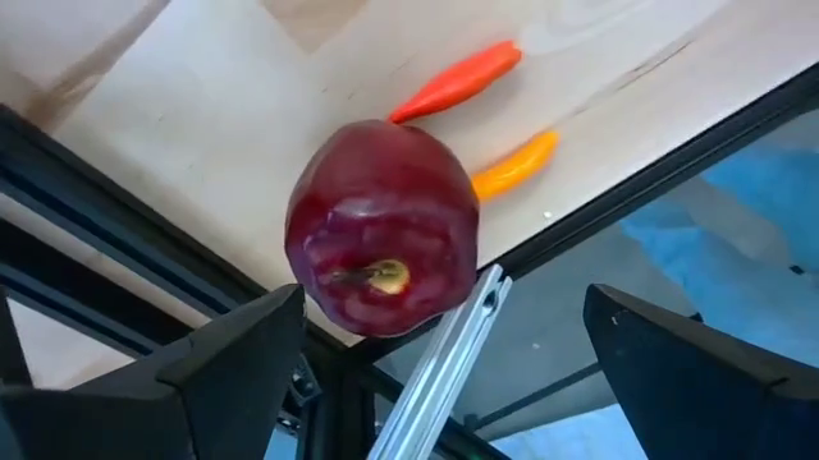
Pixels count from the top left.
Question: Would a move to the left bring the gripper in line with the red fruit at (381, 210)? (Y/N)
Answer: Y

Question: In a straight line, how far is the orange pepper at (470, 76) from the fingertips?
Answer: 10.4 cm

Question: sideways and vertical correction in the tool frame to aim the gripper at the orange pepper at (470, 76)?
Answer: right 1.3 cm and up 5.8 cm

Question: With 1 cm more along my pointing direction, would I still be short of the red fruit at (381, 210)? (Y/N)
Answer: Y

